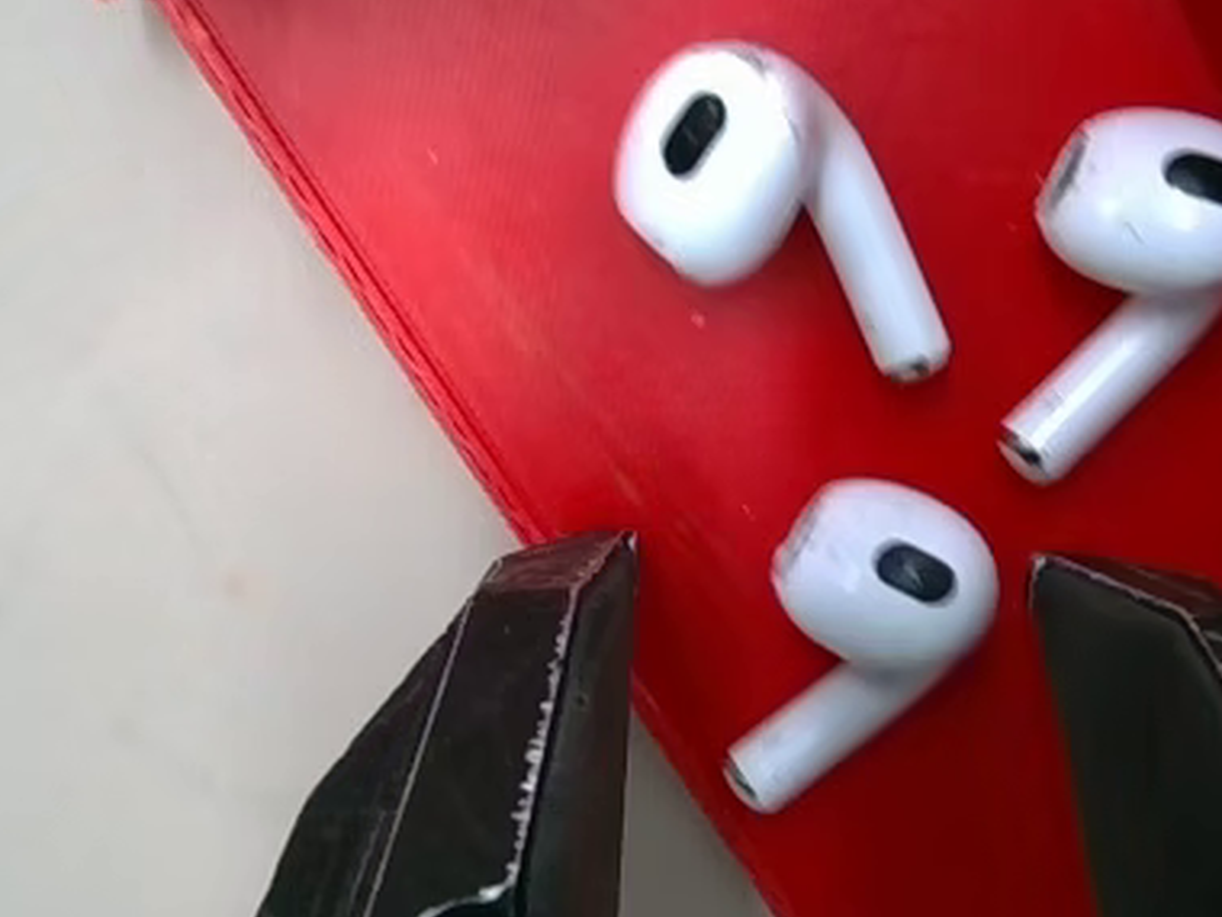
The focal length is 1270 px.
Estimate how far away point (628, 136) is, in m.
0.10
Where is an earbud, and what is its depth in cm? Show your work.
Pixel: (738, 143)
Opposite edges: (628, 116), (912, 254)
Size in the image = √((912 - 628)² + (254 - 116)²) = 316 px
Real size ≈ 2.5 cm
Distance = focal length · real size / size in the image = 1270 · 2.5 / 316 = 10.0 cm
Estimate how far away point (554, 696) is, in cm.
7.4
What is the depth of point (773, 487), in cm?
11.0
